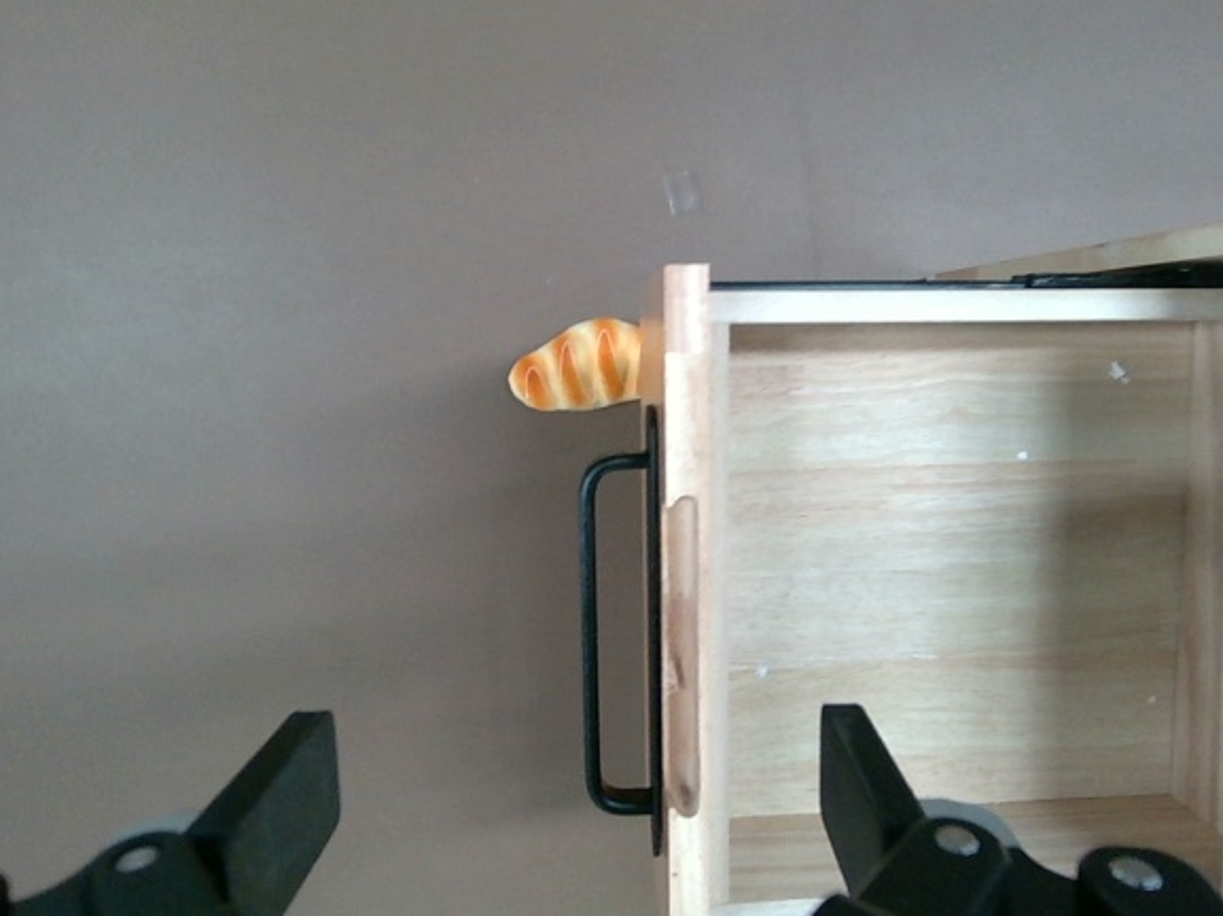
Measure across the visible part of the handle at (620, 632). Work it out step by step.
True size ≈ 16.3 cm
Opposite edges: (618, 455), (624, 815)
Size in the image = √((624 − 618)² + (815 − 455)²) = 360 px
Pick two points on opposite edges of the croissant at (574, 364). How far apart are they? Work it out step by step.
True size ≈ 6.0 cm
Opposite edges: (574, 325), (574, 410)
Size in the image = 410 − 325 = 85 px
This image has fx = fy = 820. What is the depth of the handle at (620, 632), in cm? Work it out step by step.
Depth = focal length × true size ÷ size in the image = 820 × 16.3 ÷ 360 = 37.1 cm
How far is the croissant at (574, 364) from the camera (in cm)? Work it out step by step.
Depth = focal length × true size ÷ size in the image = 820 × 6.0 ÷ 85 = 57.9 cm
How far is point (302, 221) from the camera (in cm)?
59.3
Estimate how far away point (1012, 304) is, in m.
0.353
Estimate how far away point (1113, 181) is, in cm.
63.1
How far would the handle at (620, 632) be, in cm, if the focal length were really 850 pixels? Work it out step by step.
Depth = focal length × true size ÷ size in the image = 850 × 16.3 ÷ 360 = 38.5 cm
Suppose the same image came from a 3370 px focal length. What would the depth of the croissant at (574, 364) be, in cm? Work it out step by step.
Depth = focal length × true size ÷ size in the image = 3370 × 6.0 ÷ 85 = 237.9 cm
